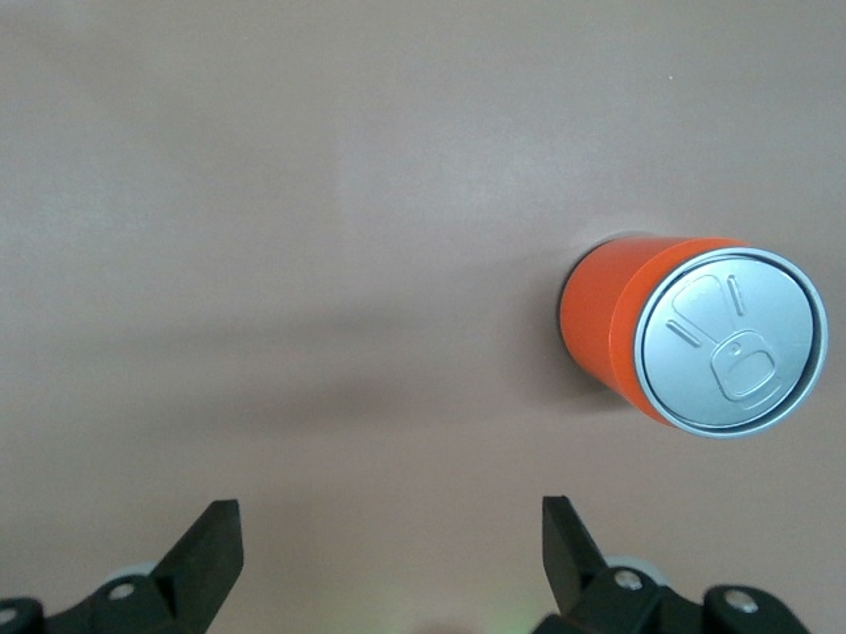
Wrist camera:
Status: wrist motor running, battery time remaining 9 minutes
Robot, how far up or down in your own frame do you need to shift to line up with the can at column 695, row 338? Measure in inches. Up by 0.5 in.
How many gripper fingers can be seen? Two
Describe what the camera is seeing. An orange can with a silvery lid stands on a plain, slightly shiny beige-grey surface, towards the right of the view. Two black gripper fingers reach in from the bottom edge. The rest of the surface is empty apart from soft shadows and reflections.
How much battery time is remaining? 9 minutes
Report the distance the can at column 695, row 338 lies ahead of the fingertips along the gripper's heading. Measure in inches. About 10.3 in.
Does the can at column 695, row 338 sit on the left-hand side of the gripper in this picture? No.
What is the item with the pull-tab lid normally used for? It is normally used to hold a drink.
